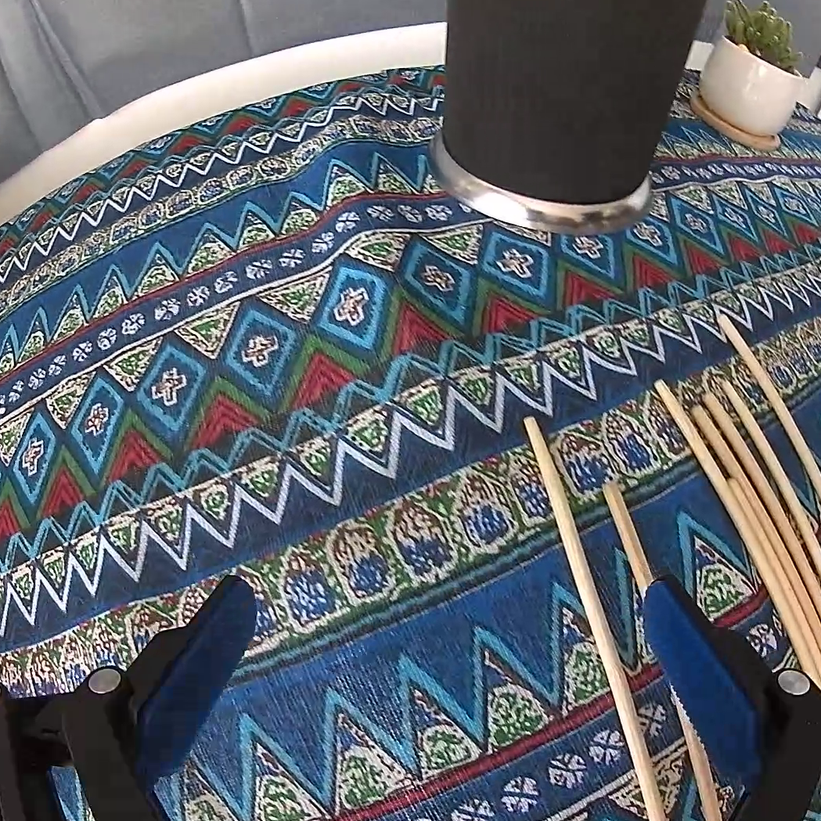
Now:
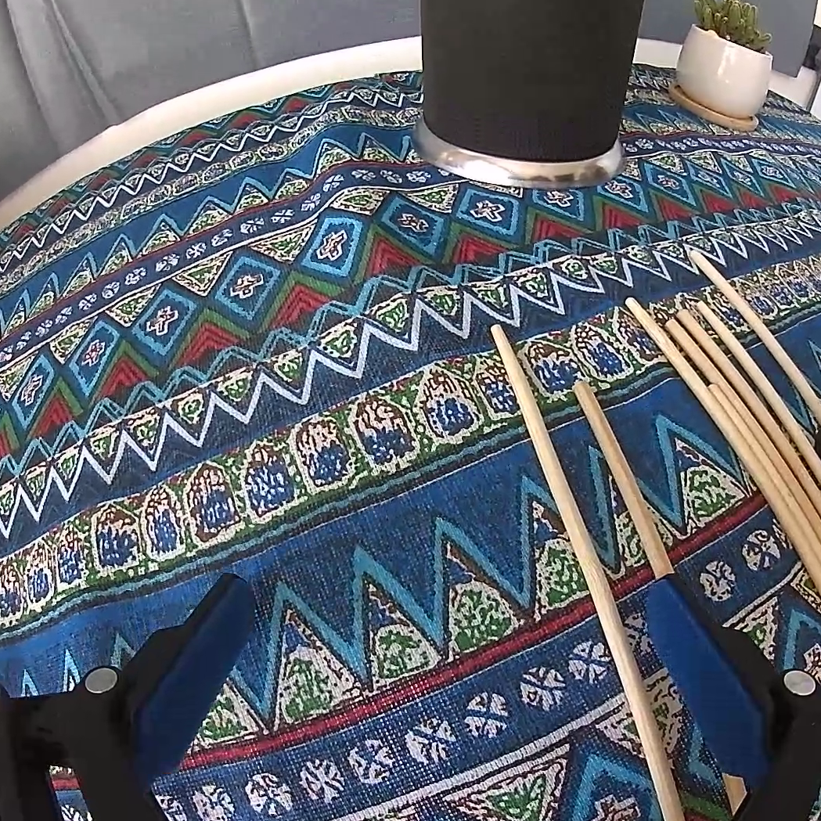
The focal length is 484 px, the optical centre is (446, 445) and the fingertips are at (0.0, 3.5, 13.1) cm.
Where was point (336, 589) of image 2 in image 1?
[384, 695]
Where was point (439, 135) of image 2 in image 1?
[459, 162]
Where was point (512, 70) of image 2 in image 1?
[547, 104]
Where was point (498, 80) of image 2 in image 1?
[531, 113]
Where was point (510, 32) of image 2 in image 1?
[549, 60]
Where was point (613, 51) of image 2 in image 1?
[655, 88]
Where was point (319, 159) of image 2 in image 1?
[329, 187]
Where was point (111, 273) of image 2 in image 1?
[105, 316]
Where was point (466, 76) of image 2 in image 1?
[493, 101]
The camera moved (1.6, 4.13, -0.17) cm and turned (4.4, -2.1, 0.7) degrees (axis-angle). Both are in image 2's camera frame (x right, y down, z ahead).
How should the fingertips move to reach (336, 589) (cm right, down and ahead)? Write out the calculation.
Match in image 1: (384, 695)
Lens distortion: too large to triangulate
Depth by eye ≈ 11.6 cm
Right of the camera ≈ -2.8 cm
Down from the camera ≈ 3.6 cm
Offset = (right, down, depth) - fingertips = (-2.8, 3.6, 11.6) - (0.0, 3.5, 13.1) = (-2.8, 0.1, -1.5) cm
Between the fingers? maybe
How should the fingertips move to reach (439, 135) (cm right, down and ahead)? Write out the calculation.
Match in image 1: (459, 162)
Lens distortion: too large to triangulate
Depth by eye ≈ 20.8 cm
Right of the camera ≈ -0.4 cm
Down from the camera ≈ -15.7 cm
Offset = (right, down, depth) - fingertips = (-0.4, -15.7, 20.8) - (0.0, 3.5, 13.1) = (-0.4, -19.2, 7.7) cm
Between the fingers? no
